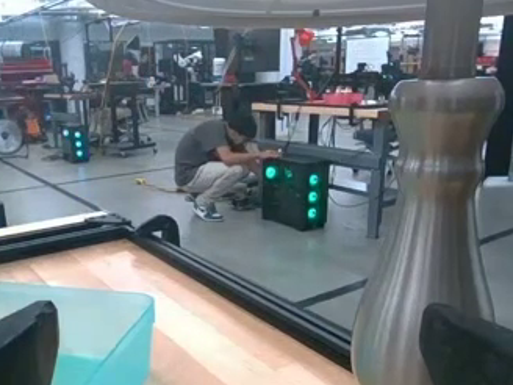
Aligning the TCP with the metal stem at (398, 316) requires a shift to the right.
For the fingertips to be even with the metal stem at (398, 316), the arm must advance 9.2 centimetres.
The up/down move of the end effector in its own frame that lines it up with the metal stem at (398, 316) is 4.2 centimetres down.
